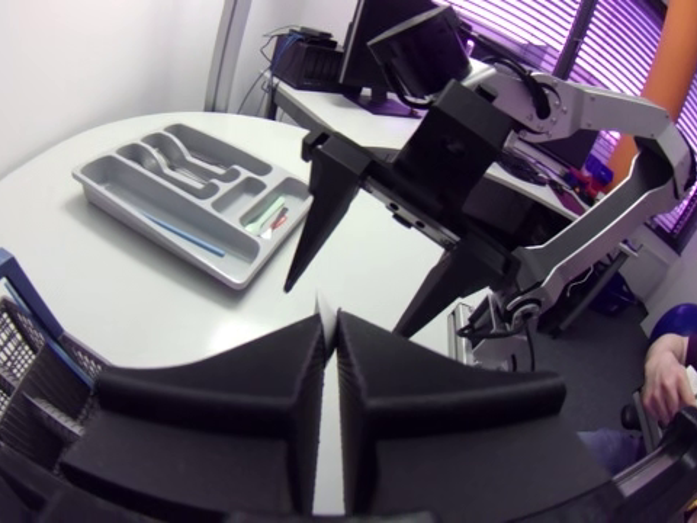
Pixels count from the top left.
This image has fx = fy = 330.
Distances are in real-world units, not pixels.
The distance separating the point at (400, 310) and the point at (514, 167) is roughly 119.8 centimetres.
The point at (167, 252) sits 41.5 centimetres from the camera.
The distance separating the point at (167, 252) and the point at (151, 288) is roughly 7.0 centimetres.
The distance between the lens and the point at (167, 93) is 86.1 centimetres.
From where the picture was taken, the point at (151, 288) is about 36.5 centimetres away.
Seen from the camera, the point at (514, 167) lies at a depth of 133.3 centimetres.
